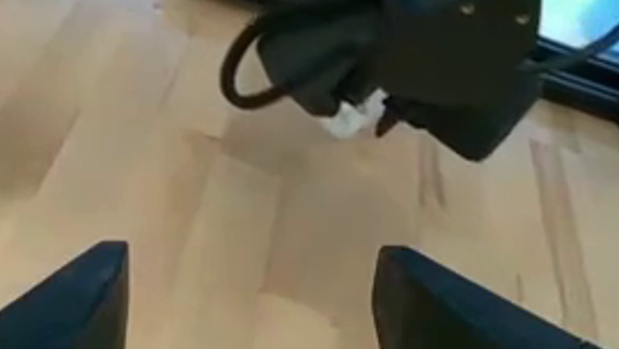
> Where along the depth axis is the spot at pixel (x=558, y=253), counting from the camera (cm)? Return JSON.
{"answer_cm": 54.0}
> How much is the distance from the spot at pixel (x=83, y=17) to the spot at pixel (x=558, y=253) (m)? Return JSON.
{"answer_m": 0.381}
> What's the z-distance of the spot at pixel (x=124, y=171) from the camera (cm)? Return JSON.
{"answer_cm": 45.0}
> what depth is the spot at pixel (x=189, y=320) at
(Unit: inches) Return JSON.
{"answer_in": 15.4}
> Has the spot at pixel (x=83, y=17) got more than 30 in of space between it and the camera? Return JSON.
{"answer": false}
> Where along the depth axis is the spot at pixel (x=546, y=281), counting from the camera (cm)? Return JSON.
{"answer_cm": 51.7}
